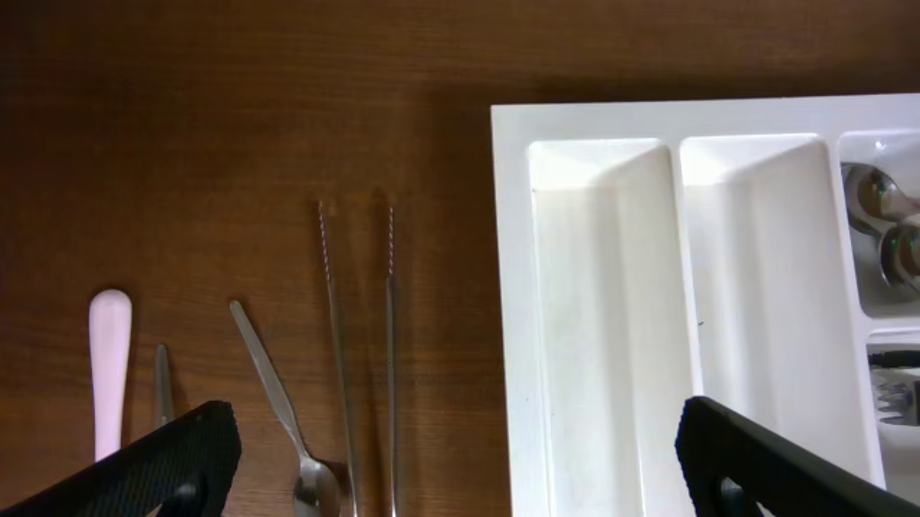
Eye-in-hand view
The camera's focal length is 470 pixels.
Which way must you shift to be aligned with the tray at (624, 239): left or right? From what I can see, right.
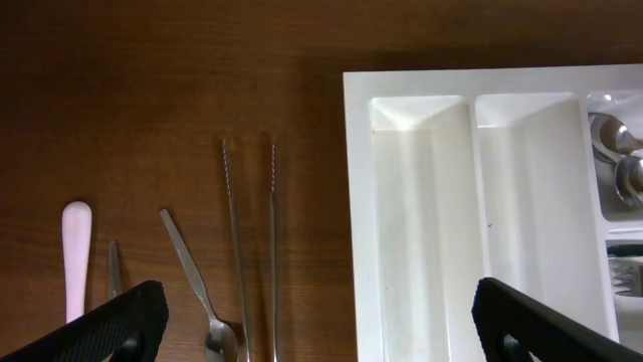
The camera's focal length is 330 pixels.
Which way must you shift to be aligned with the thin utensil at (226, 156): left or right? From what I can see, left.
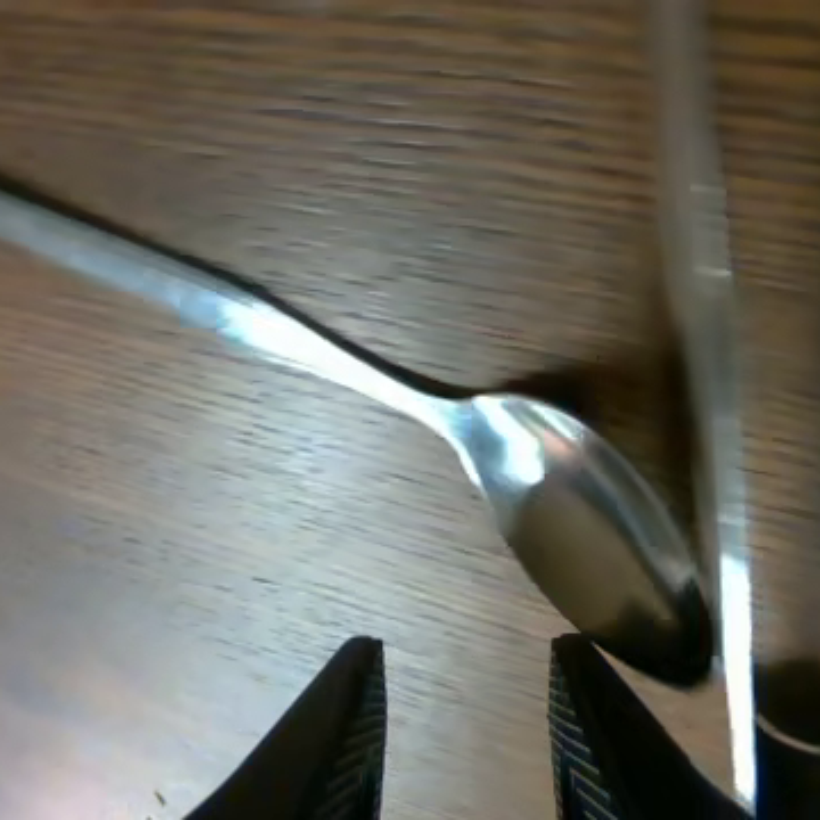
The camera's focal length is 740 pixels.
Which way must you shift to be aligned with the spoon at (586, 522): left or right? From what I can see, right.
